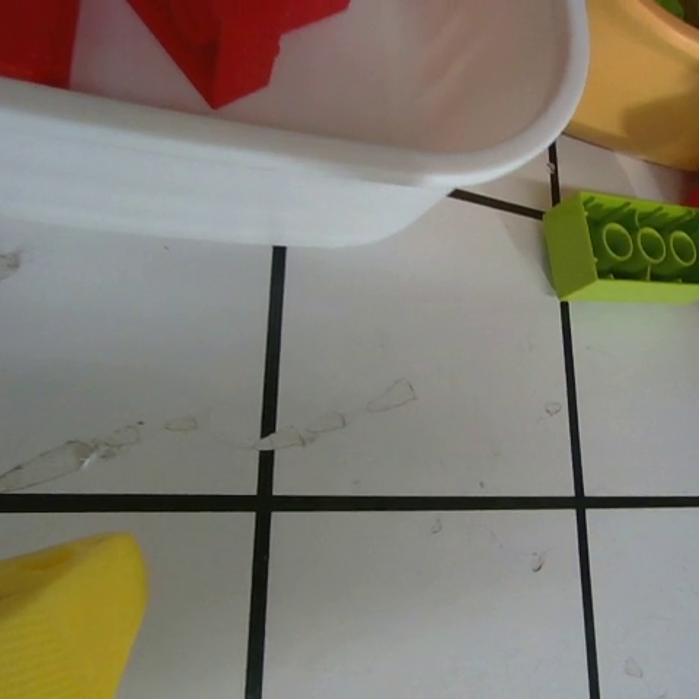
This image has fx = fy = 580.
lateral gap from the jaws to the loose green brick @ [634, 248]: 7 centimetres right
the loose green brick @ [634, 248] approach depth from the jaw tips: 12 centimetres
